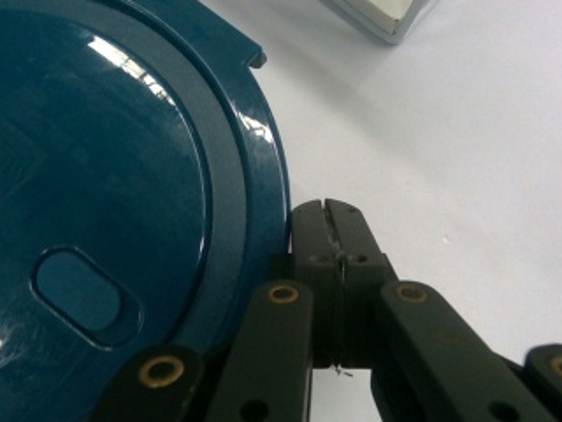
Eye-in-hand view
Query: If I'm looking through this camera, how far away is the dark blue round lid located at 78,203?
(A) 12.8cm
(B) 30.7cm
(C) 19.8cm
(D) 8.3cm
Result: (A)
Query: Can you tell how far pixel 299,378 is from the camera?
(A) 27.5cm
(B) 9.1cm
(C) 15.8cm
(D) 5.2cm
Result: (D)
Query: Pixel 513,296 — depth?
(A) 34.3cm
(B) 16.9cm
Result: (B)
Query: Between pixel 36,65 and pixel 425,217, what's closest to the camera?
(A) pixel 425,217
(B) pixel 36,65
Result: (B)
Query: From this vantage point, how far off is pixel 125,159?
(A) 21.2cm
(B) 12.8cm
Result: (B)
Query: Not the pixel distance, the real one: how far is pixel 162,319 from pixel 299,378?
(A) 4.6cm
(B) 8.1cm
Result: (B)
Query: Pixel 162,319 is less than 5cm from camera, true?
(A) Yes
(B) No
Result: (B)
